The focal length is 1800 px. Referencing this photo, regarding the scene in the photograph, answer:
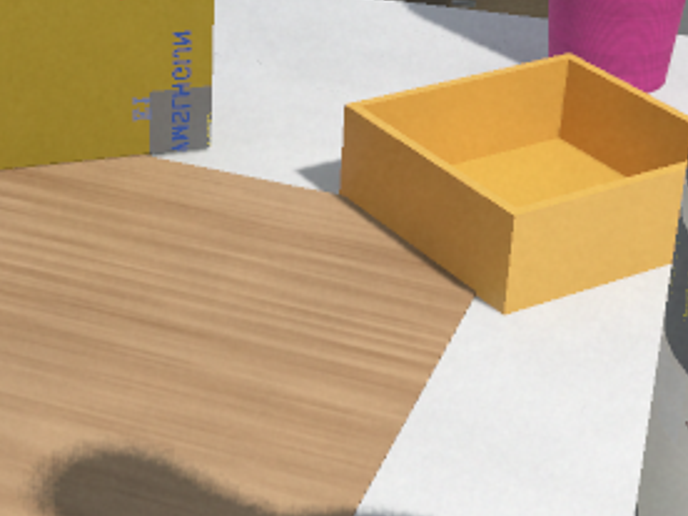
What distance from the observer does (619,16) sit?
718 mm

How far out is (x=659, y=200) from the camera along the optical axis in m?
0.600

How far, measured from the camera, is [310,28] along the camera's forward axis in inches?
30.97

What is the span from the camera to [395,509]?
489 millimetres

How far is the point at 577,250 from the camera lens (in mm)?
587
